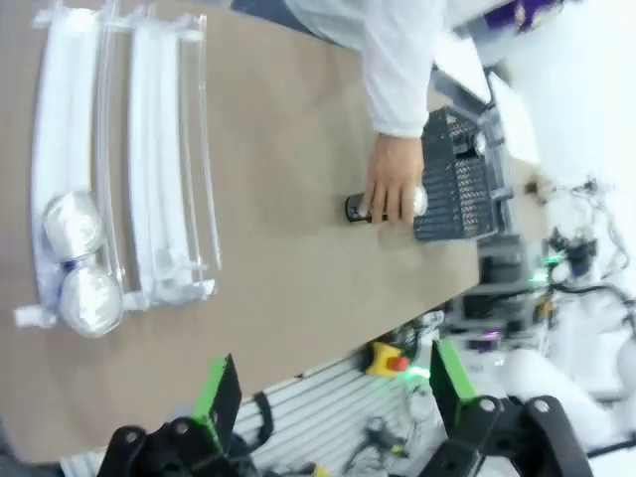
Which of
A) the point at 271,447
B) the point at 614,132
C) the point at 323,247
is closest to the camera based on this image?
the point at 323,247

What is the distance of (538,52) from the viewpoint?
3157 mm

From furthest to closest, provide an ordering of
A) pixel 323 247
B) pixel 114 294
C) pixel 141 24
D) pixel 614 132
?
1. pixel 614 132
2. pixel 323 247
3. pixel 141 24
4. pixel 114 294

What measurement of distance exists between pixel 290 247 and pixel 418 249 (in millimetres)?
383

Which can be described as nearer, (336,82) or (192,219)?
(192,219)

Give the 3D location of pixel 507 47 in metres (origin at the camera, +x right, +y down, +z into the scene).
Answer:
(2.178, -2.508, 3.399)

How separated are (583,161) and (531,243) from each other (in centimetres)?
179.9

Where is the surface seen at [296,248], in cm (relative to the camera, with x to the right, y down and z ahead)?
(-4.4, -1.3, 55.1)

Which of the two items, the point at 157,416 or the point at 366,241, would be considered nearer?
the point at 157,416

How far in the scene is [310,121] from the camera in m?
0.59

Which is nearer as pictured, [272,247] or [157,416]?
[157,416]

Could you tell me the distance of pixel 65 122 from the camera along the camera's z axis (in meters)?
0.31

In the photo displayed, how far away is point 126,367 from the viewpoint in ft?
1.16

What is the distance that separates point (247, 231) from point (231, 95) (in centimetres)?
20.2

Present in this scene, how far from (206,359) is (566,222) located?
3644 mm

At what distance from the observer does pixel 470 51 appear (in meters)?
1.31

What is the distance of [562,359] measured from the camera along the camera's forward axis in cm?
218.6

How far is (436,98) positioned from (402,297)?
60.5 centimetres

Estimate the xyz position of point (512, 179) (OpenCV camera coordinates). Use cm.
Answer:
(121.1, -50.3, 207.5)

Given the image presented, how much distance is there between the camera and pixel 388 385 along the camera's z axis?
0.94 metres

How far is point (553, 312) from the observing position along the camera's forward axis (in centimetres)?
235.0

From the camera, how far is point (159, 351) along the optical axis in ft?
1.26

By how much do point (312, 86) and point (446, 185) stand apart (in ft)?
1.14
